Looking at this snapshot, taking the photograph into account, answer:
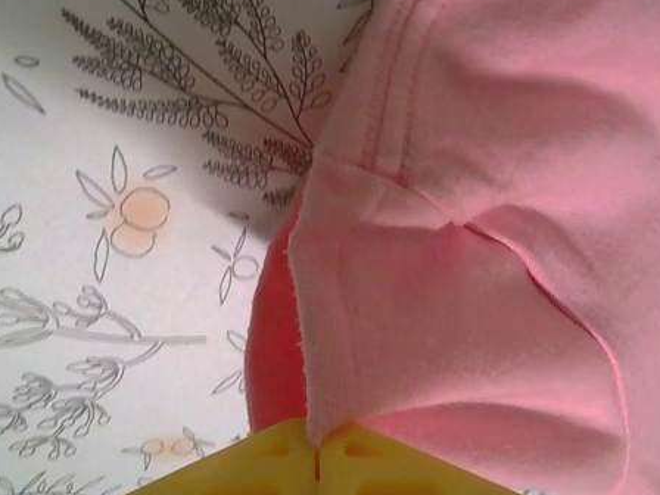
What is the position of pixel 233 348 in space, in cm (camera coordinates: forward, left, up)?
(15.4, 2.6, -2.7)

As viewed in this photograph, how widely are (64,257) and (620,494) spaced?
0.946 feet

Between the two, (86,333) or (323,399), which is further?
(86,333)

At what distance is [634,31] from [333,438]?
127 mm

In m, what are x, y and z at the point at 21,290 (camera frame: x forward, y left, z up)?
(0.123, 0.068, -0.010)

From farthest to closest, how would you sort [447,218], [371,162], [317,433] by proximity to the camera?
[447,218] → [371,162] → [317,433]

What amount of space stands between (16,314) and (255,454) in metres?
0.08

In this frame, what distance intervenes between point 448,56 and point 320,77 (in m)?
0.03

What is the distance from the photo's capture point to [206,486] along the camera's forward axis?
0.07 meters

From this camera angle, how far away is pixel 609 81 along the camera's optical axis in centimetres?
15.1

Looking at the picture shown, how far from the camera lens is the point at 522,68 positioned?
13.9cm

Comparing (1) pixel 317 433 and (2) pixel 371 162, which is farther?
(2) pixel 371 162

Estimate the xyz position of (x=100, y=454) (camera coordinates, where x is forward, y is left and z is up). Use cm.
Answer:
(15.7, 6.4, -5.8)

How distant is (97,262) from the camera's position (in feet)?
0.41

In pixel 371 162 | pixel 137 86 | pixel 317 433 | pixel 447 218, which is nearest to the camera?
pixel 317 433

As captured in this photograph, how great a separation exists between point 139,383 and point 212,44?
0.291ft

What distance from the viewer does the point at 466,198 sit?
0.483 ft

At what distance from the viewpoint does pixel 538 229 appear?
6.98 inches

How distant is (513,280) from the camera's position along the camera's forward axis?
184 mm

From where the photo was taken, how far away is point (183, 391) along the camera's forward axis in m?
0.16

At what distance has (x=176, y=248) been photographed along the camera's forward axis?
0.13 meters

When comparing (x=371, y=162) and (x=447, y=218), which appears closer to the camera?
(x=371, y=162)

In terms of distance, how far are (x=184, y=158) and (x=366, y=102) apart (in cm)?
4.1
